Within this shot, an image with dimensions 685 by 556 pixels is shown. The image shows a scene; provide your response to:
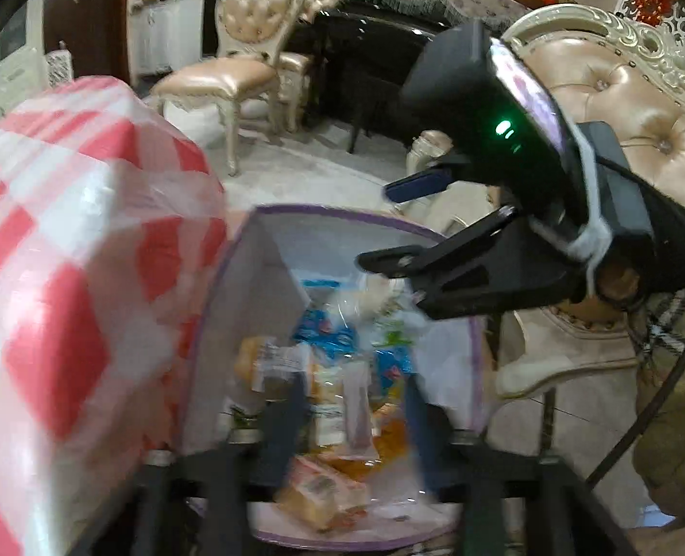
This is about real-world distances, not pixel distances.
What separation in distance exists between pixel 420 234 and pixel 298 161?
128.0 centimetres

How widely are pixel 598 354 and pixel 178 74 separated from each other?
1.73m

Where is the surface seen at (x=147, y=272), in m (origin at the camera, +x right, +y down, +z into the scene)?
(-0.117, -0.005, 0.151)

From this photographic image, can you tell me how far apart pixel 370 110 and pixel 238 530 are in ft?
5.95

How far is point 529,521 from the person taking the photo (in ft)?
0.14

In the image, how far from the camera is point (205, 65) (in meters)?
1.08

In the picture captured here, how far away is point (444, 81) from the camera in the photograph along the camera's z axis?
0.07 metres

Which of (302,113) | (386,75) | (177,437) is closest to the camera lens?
(177,437)

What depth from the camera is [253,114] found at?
1.74 meters

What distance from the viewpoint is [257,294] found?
1.186 feet

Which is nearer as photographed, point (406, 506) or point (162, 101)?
point (406, 506)

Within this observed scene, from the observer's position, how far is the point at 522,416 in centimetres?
80.9

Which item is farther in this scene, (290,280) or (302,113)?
(302,113)

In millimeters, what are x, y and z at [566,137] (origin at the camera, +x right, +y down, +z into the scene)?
(76, -50, 72)

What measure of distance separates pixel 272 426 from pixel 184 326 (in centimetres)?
15.7

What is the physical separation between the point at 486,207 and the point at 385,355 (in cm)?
30.9

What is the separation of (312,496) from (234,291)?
8.28 inches

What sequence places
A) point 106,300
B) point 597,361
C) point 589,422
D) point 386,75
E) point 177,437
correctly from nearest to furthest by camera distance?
point 106,300 < point 177,437 < point 597,361 < point 589,422 < point 386,75

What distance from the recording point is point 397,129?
164.7cm

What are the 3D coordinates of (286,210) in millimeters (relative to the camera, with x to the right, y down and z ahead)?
(-60, -72, 307)

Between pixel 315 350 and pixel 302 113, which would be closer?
pixel 315 350

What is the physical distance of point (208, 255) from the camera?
0.25 metres

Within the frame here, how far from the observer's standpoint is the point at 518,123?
6.6 cm
